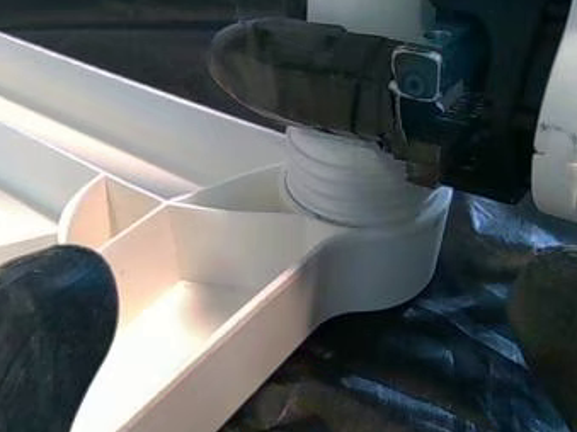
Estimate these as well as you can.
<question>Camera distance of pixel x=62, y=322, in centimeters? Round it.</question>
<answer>about 8cm</answer>
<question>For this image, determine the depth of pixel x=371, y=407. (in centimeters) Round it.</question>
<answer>about 19cm</answer>
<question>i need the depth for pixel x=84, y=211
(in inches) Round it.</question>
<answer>about 8in</answer>
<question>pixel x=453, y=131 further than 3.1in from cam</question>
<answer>yes</answer>
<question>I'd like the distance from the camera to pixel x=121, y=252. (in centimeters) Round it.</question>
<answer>about 20cm</answer>
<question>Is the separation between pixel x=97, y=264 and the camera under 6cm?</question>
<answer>no</answer>
